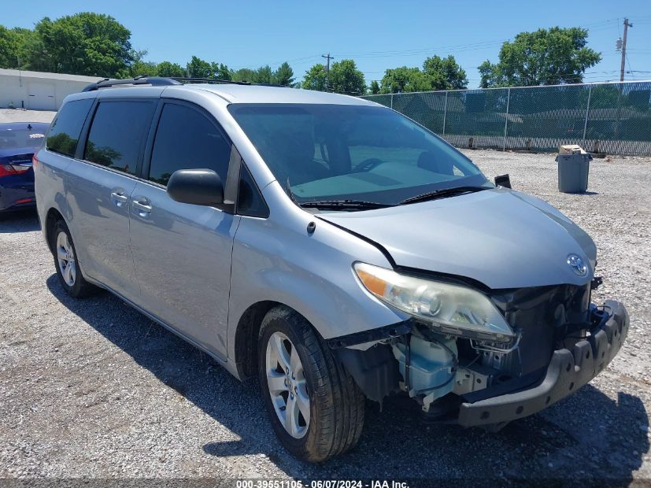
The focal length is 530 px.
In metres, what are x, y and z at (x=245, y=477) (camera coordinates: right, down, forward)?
(-0.41, 1.19, 2.73)

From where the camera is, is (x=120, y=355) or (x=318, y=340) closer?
(x=318, y=340)

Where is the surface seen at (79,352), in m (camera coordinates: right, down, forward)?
(-1.93, 0.85, 4.19)

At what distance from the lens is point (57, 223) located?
17.1 feet

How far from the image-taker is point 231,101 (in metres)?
3.37

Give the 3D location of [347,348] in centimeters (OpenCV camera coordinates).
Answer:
(10, 47, 241)

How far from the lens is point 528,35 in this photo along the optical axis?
248 feet

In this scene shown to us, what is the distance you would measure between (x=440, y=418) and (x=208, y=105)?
229cm

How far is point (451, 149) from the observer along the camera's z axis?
3.97m

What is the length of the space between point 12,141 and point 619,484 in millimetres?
9572

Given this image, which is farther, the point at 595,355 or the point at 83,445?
the point at 83,445

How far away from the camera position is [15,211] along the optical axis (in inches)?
339

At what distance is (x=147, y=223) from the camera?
11.9ft

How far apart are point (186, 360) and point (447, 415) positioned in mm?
2278

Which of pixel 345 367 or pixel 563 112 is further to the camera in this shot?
pixel 563 112

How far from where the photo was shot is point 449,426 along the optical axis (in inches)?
124

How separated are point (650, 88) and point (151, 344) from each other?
17676 mm

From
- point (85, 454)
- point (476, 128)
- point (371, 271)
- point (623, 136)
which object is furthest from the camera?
point (476, 128)

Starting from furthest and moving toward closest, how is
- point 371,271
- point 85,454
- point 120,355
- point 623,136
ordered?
1. point 623,136
2. point 120,355
3. point 85,454
4. point 371,271

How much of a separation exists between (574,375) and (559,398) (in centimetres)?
13

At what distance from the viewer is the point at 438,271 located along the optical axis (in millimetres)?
2332

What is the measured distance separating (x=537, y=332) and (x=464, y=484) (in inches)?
33.6

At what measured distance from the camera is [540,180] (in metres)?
12.4
